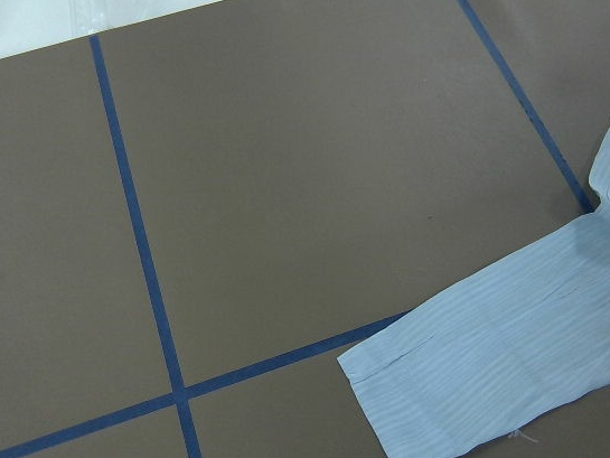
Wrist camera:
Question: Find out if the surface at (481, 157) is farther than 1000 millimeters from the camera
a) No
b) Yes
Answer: a

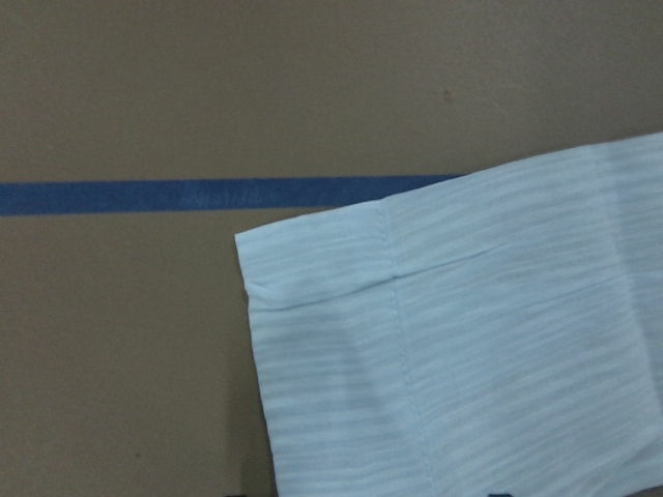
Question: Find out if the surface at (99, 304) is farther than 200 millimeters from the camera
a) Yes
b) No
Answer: b

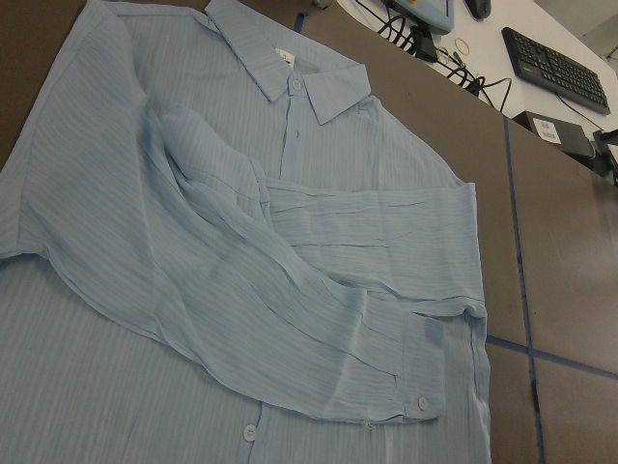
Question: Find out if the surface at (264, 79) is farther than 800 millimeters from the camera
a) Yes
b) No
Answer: b

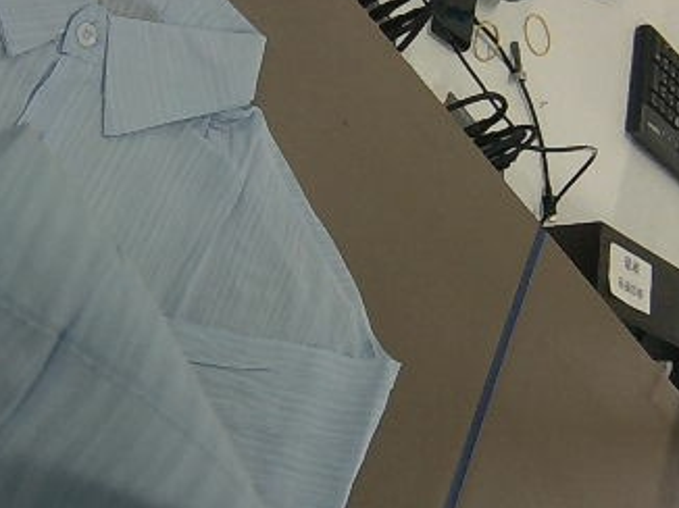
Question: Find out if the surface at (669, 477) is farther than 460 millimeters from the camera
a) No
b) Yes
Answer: b

